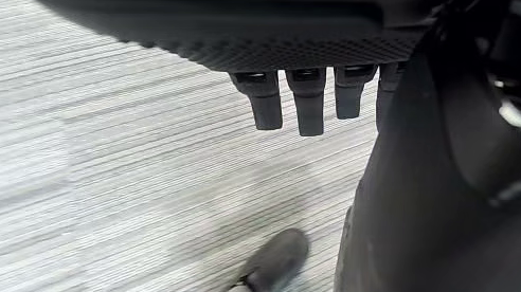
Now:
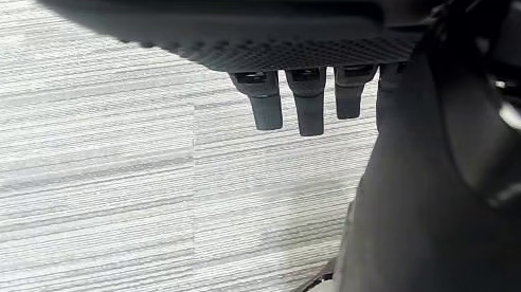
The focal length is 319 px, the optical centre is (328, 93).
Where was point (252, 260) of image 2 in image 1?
[159, 280]
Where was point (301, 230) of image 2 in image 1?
[213, 235]
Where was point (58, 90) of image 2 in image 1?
out of view
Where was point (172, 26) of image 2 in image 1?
on the gripper
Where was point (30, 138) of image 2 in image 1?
out of view
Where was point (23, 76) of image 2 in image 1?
out of view
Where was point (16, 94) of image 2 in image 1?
out of view
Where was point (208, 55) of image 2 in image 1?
on the gripper
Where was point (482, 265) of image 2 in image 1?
on the gripper
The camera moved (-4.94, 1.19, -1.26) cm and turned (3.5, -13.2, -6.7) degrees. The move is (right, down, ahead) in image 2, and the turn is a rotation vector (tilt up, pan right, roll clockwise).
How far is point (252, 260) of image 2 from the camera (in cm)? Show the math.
In image 1: (159, 280)
Lens distortion: small
Corrected for the turn = (159, 280) rotated by (-3.5, 13.2, 6.7) degrees = (220, 272)
Shift in x = 220 − 252 = -32 px
Pixels from centre = 220 − 328 = -108 px
Depth = (focal length × move right − pixels from centre × move ahead) ÷ shift = (319 × (-4.94) − (-108) × (-1.26)) ÷ (-32) = (-1575.86 − 136.08) ÷ (-32) = -1711.94 ÷ (-32) = 53.5 cm
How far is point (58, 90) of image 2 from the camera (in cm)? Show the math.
In image 1: out of view, so can't triangulate
Depth ≈ 63.2 cm
